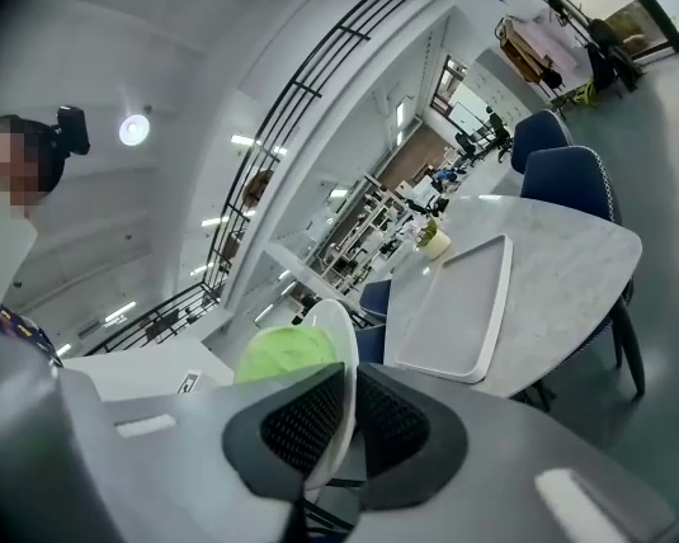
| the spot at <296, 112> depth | 2.8 m |
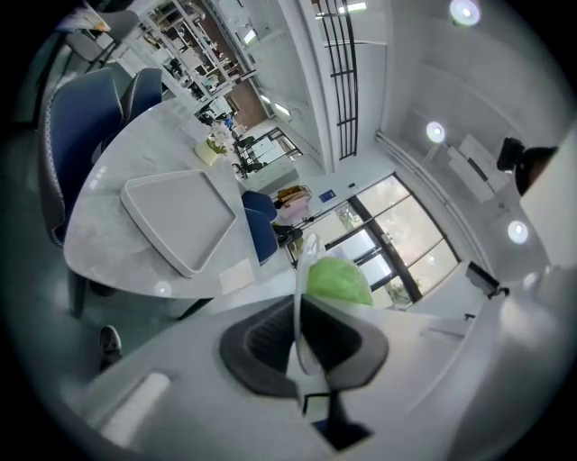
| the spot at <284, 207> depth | 4.0 m |
